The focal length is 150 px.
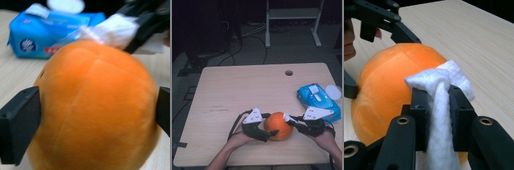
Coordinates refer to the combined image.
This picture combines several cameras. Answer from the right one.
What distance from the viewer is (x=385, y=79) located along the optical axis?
0.103m

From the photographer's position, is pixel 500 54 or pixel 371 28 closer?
pixel 371 28

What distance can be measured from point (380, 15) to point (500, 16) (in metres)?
1.605

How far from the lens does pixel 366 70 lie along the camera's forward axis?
0.382 feet

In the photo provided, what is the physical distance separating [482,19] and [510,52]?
19.0 centimetres

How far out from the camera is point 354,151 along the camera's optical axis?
0.054 metres

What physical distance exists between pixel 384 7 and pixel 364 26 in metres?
0.034

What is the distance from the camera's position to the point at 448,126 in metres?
0.081

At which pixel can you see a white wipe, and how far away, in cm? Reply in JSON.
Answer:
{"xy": [439, 106], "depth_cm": 8.5}

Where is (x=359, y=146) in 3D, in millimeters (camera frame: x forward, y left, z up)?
(56, 26, -23)

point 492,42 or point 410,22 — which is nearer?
point 492,42

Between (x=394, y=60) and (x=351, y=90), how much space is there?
0.134 feet

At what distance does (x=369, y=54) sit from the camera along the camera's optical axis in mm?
334

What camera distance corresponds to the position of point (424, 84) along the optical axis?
0.090 m

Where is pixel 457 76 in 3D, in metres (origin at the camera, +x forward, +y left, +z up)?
(0.116, -0.020, 0.007)

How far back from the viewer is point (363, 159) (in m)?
0.052

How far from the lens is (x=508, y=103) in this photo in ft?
0.871

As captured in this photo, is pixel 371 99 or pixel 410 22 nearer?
pixel 371 99
